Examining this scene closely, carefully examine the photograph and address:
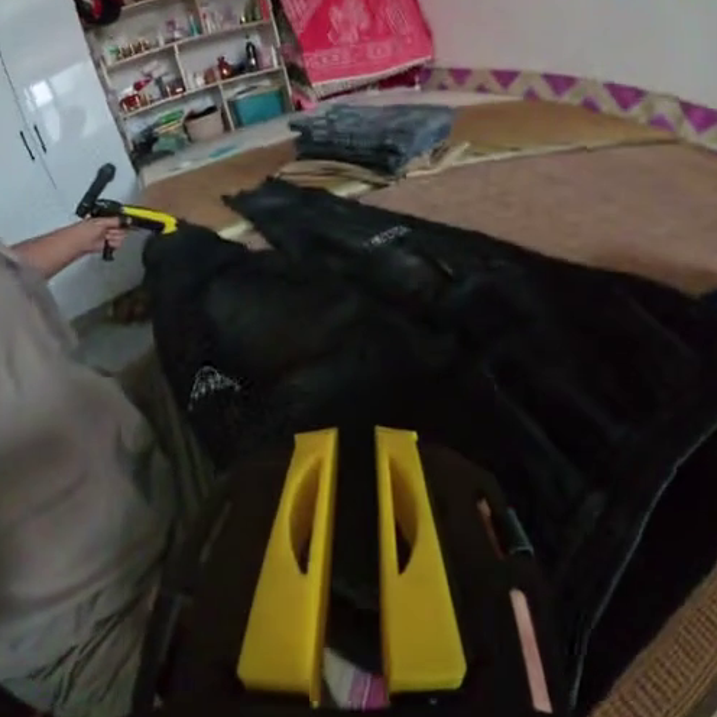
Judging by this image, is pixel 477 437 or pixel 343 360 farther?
pixel 343 360

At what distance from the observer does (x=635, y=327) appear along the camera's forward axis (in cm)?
38.2

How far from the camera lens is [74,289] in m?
2.338

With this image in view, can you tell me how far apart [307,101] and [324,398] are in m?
2.759

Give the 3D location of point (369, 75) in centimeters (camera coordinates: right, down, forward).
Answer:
(7.0, -190.0, 244.8)

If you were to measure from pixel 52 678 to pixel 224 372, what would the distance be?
0.439m

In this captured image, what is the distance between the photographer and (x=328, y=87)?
242.9 cm

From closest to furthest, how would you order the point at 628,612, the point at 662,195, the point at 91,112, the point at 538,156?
the point at 628,612
the point at 662,195
the point at 538,156
the point at 91,112

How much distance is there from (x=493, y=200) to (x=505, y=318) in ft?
1.446

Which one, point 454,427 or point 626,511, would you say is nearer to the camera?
point 626,511

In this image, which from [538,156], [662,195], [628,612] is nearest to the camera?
[628,612]

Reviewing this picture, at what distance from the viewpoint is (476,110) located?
5.459 ft

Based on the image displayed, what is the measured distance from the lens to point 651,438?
28.1cm

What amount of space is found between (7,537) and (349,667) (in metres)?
0.348

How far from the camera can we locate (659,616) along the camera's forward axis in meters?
0.195

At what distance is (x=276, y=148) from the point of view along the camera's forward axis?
1528 millimetres

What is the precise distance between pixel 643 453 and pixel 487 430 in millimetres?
131

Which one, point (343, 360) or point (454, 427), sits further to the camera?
point (343, 360)

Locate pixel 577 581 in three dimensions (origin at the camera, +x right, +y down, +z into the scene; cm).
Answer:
(14.6, 14.0, 21.9)

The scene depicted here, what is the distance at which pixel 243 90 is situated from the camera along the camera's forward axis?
8.331 feet

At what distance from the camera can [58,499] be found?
1.149 feet

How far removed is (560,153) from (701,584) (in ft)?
3.804

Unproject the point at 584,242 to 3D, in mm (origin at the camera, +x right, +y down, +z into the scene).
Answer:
(366, -203, 612)
